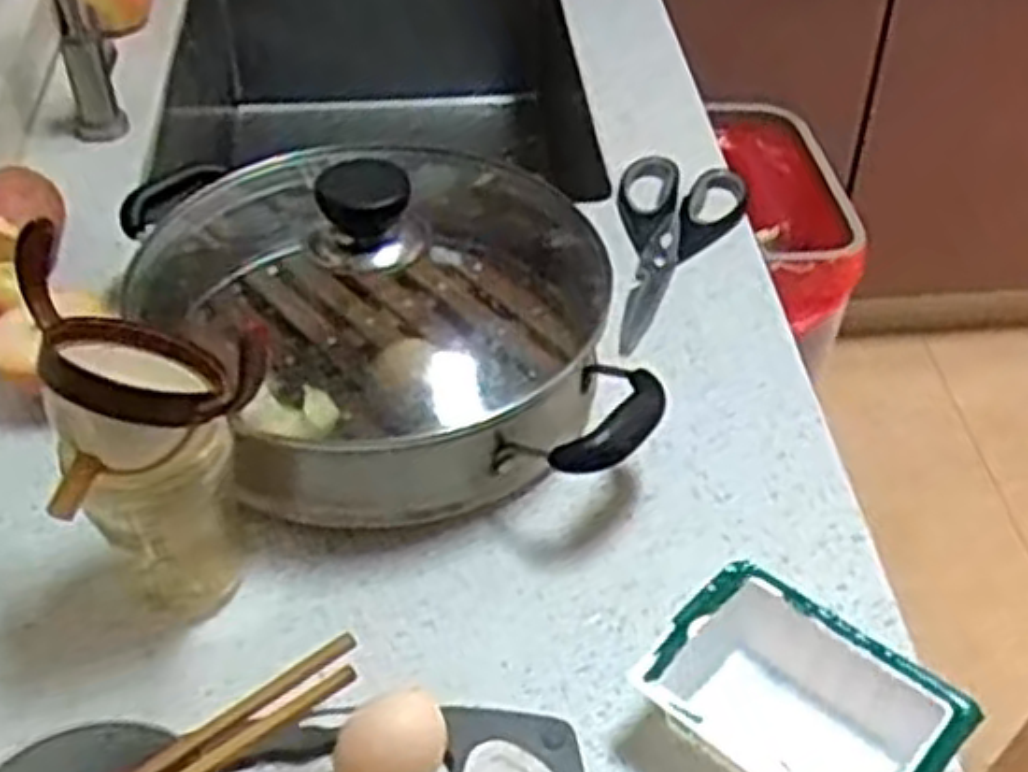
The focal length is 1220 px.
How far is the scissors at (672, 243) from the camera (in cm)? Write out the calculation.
Edge pixels: (631, 162), (632, 354)
Physical span parallel to the image plane ≈ 13.2 cm
Apparent span = √((632 - 631)² + (354 - 162)²) = 192 px
Depth = focal length × physical span / apparent span = 1220 × 13.2 / 192 = 83.9 cm
